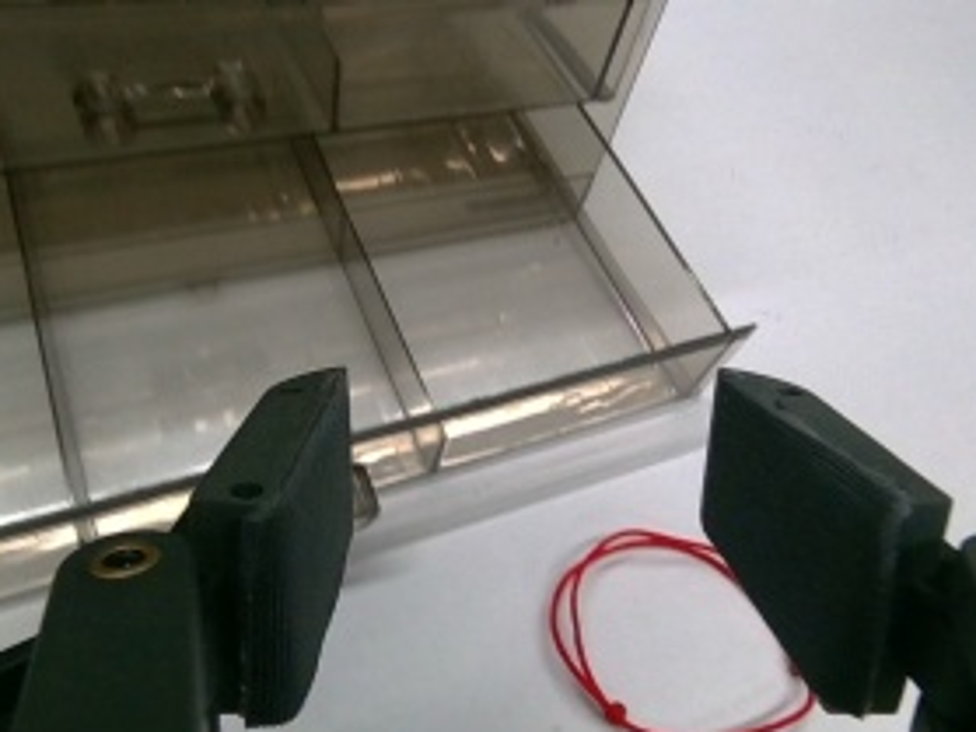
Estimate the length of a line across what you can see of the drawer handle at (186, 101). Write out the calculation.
True size ≈ 3.5 cm
Edge pixels: (79, 110), (263, 96)
Size in pixels = √((263 - 79)² + (110 - 96)²) = 185 px
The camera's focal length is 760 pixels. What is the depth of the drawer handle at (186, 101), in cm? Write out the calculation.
Depth = focal length × true size / size in pixels = 760 × 3.5 / 185 = 14.4 cm
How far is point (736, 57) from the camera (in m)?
0.300
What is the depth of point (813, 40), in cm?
31.9
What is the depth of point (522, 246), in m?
0.221
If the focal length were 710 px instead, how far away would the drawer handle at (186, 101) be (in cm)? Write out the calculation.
Depth = focal length × true size / size in pixels = 710 × 3.5 / 185 = 13.4 cm
